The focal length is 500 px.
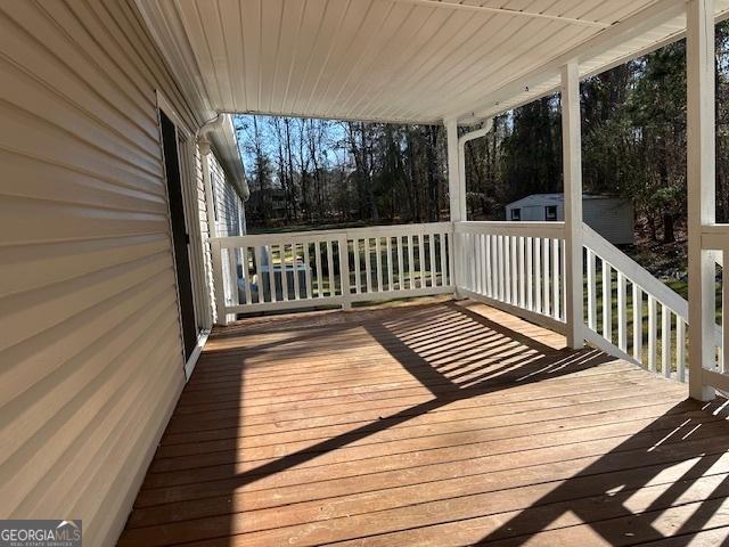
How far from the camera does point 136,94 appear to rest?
105 inches

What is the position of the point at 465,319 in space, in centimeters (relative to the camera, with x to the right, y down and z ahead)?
(101, 46, 497)

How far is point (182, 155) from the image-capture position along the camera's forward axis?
14.8 ft

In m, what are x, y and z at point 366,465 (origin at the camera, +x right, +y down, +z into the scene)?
(0.01, 0.84, 2.18)

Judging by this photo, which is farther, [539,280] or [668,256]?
[668,256]

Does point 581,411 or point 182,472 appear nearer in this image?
point 182,472

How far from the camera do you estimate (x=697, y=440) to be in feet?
7.43

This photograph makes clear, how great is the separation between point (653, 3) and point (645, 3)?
0.04 metres

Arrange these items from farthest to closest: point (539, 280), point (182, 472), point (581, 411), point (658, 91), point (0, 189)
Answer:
1. point (658, 91)
2. point (539, 280)
3. point (581, 411)
4. point (182, 472)
5. point (0, 189)

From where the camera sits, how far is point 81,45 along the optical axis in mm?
1837

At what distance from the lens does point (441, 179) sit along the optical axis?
2133 centimetres

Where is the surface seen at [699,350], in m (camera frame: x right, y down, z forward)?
(1.79, 0.41, 2.66)

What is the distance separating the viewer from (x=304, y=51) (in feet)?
11.3

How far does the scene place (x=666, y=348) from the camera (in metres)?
3.59

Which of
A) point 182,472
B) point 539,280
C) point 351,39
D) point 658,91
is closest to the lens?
point 182,472

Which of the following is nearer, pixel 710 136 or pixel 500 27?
pixel 710 136

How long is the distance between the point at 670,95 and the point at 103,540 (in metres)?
15.2

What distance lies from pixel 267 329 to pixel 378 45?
9.67 feet

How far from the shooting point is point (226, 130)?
6.11 metres

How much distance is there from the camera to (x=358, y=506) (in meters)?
1.88

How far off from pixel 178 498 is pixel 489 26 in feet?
10.1

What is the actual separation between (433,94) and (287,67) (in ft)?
4.97

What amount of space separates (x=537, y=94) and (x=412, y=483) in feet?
13.2
